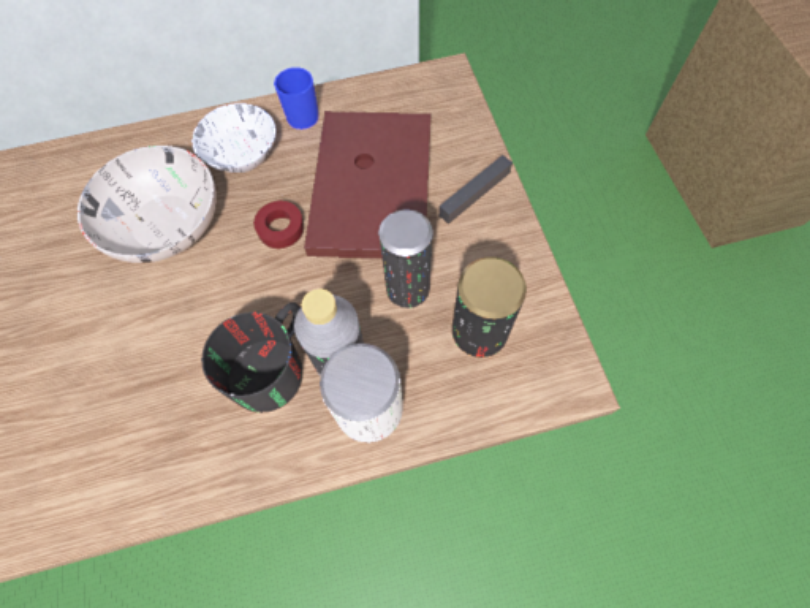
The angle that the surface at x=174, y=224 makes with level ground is 0 deg.
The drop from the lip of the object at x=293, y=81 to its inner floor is 6.1 centimeters.
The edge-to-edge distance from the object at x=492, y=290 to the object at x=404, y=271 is 4.1 centimeters.
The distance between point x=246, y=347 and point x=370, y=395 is 20.6 centimeters.
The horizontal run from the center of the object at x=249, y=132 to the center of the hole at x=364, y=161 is 17.6 centimeters.
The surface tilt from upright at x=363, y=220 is 90 deg.
